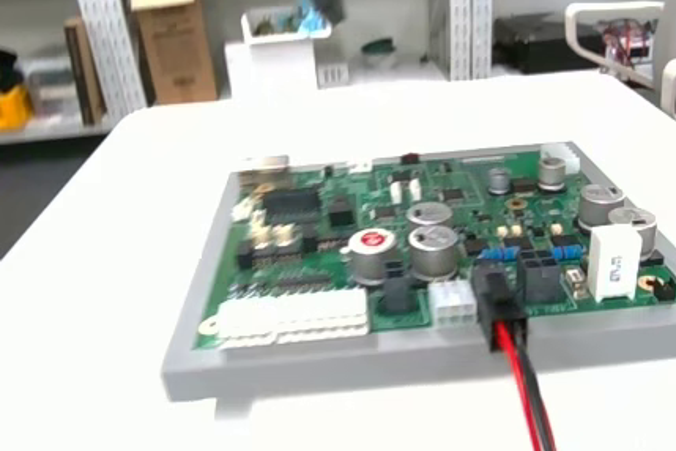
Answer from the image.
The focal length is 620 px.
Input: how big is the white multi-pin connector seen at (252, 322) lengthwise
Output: 2.0in
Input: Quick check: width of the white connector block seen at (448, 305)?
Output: 0.6in
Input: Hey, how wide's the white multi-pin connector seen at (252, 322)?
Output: 0.6in
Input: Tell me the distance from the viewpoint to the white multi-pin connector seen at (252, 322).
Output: 8.3in
